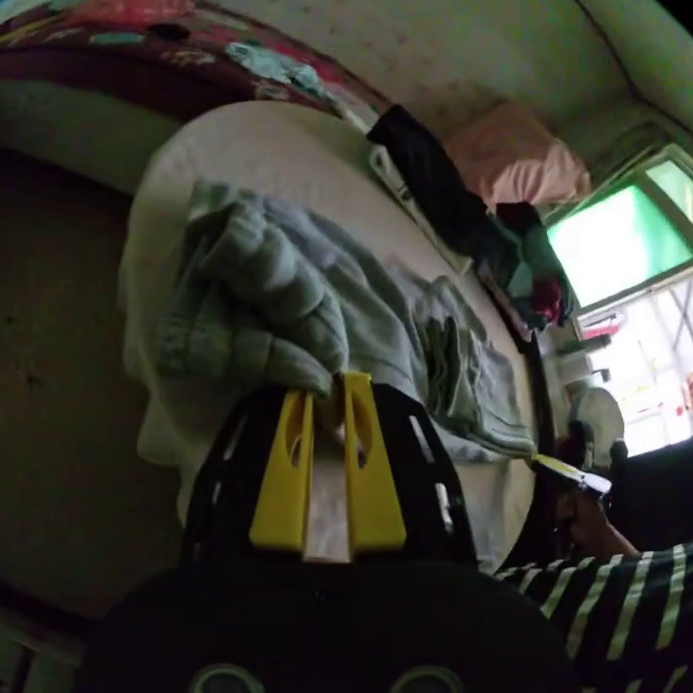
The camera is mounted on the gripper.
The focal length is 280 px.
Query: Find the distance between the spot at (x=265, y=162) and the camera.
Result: Approx. 308mm
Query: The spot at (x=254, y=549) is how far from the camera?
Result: Approx. 54mm
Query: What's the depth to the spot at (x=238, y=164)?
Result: Approx. 274mm
